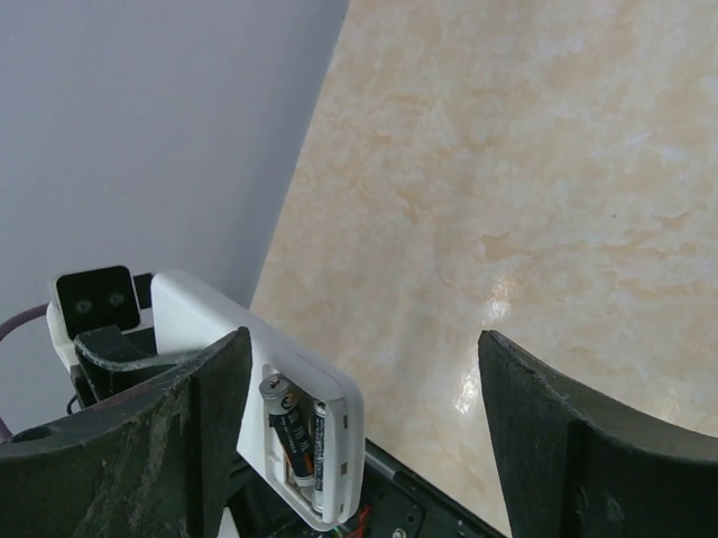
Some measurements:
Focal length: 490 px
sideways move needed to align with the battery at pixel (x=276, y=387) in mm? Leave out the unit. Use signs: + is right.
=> -27
